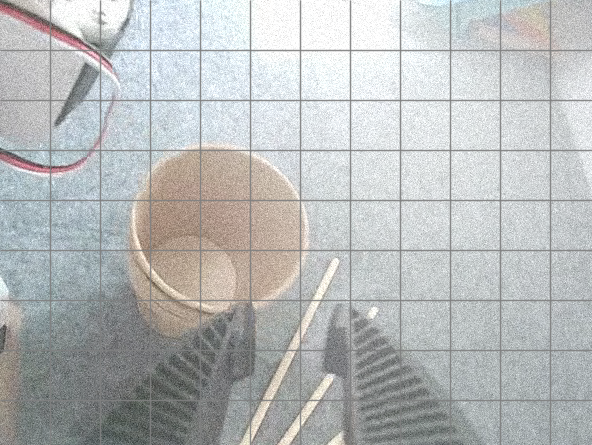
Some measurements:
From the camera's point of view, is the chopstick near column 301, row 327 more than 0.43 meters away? no
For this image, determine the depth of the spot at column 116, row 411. 0.084 meters
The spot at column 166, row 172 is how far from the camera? 0.215 meters
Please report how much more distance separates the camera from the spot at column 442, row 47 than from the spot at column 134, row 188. 0.173 meters
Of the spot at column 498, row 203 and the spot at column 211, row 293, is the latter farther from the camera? no
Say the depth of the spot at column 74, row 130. 0.302 meters
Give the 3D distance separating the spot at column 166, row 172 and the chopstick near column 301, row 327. 0.150 meters
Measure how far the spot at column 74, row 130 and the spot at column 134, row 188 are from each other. 0.051 meters
